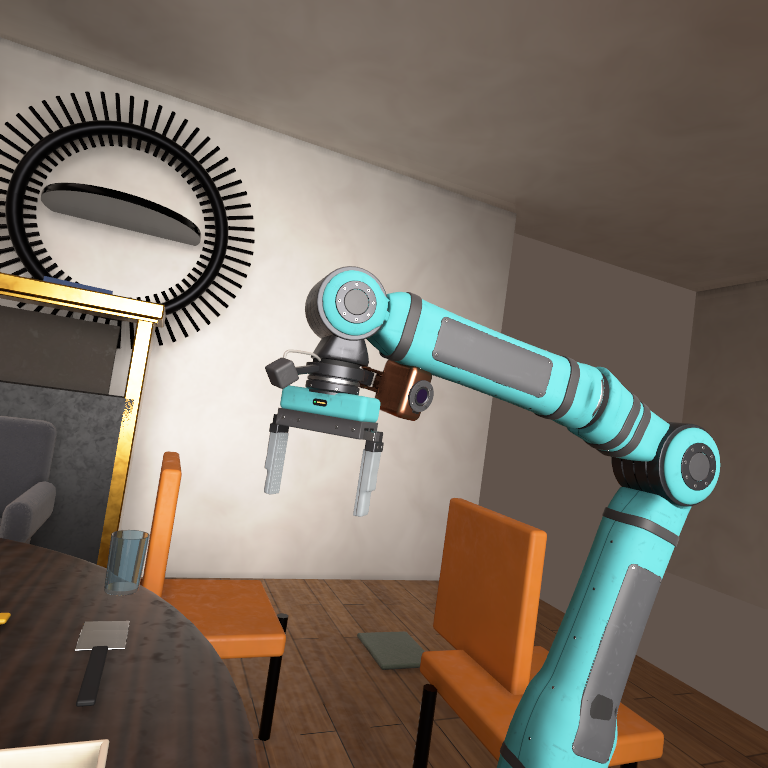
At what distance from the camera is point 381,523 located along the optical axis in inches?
149.62

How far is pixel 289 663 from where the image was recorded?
2.398 meters

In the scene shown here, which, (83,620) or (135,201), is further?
(135,201)

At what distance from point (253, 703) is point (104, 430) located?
1459mm

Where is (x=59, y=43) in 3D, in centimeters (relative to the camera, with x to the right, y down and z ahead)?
(-181.7, -190.7, 288.9)

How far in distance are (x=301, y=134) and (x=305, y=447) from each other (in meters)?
2.132

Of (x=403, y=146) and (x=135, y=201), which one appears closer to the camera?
(x=135, y=201)

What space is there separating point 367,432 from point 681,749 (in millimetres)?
2503

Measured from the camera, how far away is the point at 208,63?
2.876 m

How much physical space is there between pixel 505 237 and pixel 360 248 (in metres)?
1.278

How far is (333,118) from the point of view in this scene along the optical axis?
324.4 centimetres

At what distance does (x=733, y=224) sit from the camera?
3896 millimetres

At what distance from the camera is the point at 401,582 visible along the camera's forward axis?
380.6 cm

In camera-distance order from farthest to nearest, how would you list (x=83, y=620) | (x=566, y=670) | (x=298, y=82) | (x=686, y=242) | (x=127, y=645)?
(x=686, y=242) → (x=298, y=82) → (x=83, y=620) → (x=127, y=645) → (x=566, y=670)

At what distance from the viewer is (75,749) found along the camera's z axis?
53.8 centimetres

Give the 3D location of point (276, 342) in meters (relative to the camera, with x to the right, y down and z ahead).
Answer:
(-0.730, -0.282, 3.505)

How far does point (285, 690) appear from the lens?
2170 mm

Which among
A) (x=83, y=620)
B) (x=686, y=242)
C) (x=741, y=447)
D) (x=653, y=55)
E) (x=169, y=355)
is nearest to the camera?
(x=83, y=620)

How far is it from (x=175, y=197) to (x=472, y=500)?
9.960 ft

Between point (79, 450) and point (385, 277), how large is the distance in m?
2.267

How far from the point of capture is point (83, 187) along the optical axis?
2.610 metres

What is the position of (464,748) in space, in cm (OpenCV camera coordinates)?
(30.5, 138.0, 195.3)

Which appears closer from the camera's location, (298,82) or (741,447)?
(298,82)
